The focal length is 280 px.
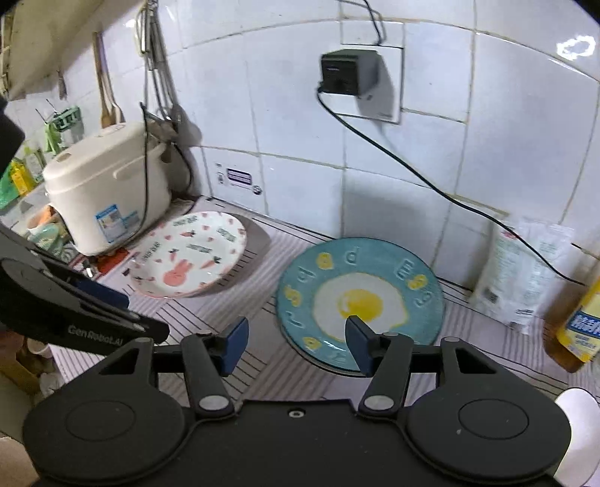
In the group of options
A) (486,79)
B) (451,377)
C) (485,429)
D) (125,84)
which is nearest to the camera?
(485,429)

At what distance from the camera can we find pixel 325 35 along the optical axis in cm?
25.3

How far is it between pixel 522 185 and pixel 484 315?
0.591ft

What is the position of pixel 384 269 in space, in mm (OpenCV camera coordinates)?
(118, 16, 364)

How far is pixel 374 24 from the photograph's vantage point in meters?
0.216

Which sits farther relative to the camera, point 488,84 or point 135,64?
point 135,64

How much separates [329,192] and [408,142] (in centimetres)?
14.8

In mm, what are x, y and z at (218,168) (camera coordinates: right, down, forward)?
(-154, -176, 514)

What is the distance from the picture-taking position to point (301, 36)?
10.48 inches

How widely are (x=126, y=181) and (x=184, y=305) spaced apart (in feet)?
0.855

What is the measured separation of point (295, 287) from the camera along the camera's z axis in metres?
0.344

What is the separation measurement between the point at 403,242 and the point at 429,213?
0.067 metres

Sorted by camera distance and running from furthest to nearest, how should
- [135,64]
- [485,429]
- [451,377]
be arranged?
[135,64], [451,377], [485,429]

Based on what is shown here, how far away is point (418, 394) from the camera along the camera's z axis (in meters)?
0.252

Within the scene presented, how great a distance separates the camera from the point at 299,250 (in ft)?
1.426

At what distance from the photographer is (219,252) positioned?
44.0 cm

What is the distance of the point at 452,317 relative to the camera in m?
0.320

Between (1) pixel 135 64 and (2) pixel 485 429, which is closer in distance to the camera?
(2) pixel 485 429

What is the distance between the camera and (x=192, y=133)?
0.488 meters

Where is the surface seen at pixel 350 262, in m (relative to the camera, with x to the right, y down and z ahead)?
(0.072, 0.006, 0.376)

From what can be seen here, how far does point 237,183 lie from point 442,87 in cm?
39.4

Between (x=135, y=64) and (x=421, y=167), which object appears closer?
(x=421, y=167)

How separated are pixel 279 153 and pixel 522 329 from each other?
1.447ft
